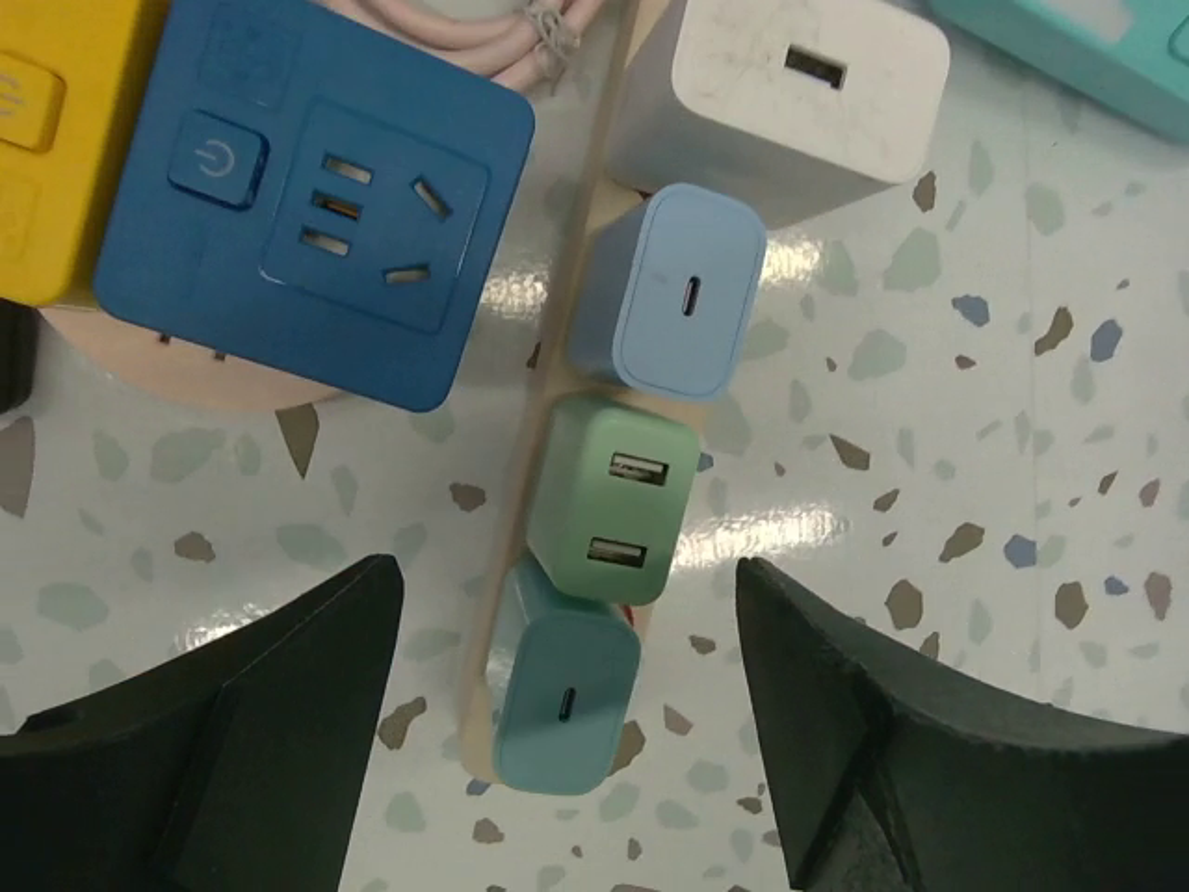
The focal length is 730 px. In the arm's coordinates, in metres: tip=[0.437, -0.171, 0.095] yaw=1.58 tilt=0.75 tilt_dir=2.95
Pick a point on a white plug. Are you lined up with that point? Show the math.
White plug: pixel (794, 106)
Spot straight below the gripper: (566, 571)
Error right in the image ≈ 0.041 m
Error up in the image ≈ 0.089 m
Image right, in the arm's axes = (cos(yaw), sin(yaw)) = (cos(1.58), sin(1.58)) = (-0.009, 1.000)
Image up, in the arm's axes = (-sin(yaw), cos(yaw)) = (-1.000, -0.009)
Move = error right × image right + error up × image up = 0.041 × (-0.009, 1.000) + 0.089 × (-1.000, -0.009) = (-0.089, 0.040) m
Target = tip + move = (0.437, -0.171) + (-0.089, 0.040) = (0.348, -0.131) m
Distance to move = √((-0.089)² + 0.040²) = 0.098 m
Lined up (within 0.02 m)? 0.098 ≥ 0.02, so no
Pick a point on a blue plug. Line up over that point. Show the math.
Blue plug: pixel (320, 181)
Spot straight below the gripper: (566, 571)
Error right in the image ≈ -0.042 m
Error up in the image ≈ 0.071 m
Image right, in the arm's axes = (cos(yaw), sin(yaw)) = (cos(1.58), sin(1.58)) = (-0.009, 1.000)
Image up, in the arm's axes = (-sin(yaw), cos(yaw)) = (-1.000, -0.009)
Move = error right × image right + error up × image up = -0.042 × (-0.009, 1.000) + 0.071 × (-1.000, -0.009) = (-0.071, -0.043) m
Target = tip + move = (0.437, -0.171) + (-0.071, -0.043) = (0.366, -0.214) m
Distance to move = √((-0.071)² + (-0.043)²) = 0.083 m
Already lined up (within 0.02 m)? 0.083 ≥ 0.02, so no
